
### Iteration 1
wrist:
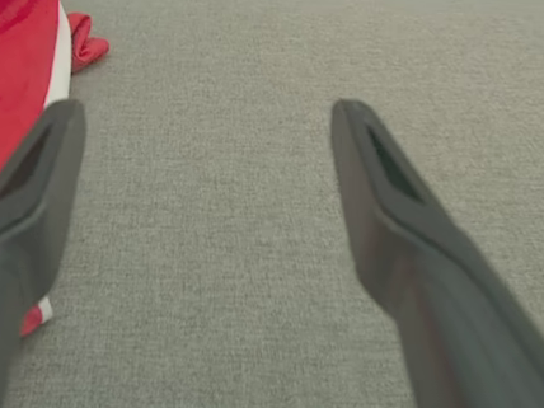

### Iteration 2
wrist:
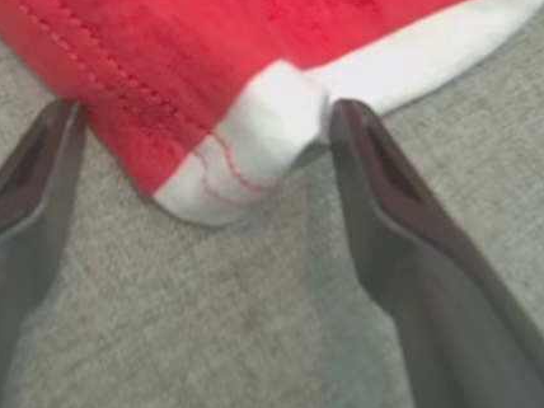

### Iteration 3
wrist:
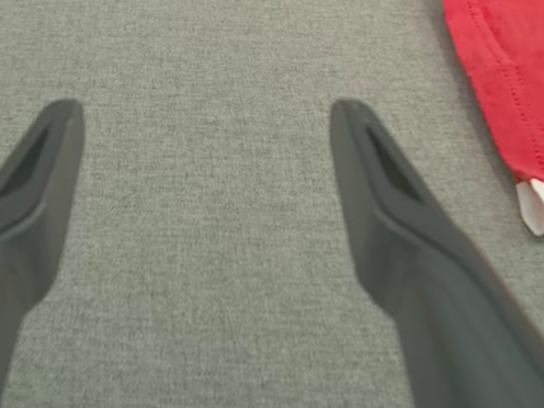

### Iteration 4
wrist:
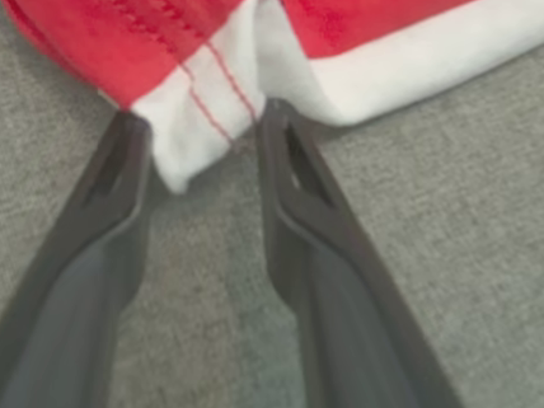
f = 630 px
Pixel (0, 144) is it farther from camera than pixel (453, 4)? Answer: No
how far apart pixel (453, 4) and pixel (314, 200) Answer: 68 millimetres or so.
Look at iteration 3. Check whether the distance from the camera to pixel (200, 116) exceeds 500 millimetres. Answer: No
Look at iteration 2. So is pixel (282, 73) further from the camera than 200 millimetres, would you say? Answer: No
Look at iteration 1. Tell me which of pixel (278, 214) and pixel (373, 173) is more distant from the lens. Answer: pixel (278, 214)
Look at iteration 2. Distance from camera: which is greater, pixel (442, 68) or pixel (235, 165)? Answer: Pixel (442, 68) is farther.
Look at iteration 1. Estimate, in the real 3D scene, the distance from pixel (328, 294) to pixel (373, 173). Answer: I get 168 millimetres.
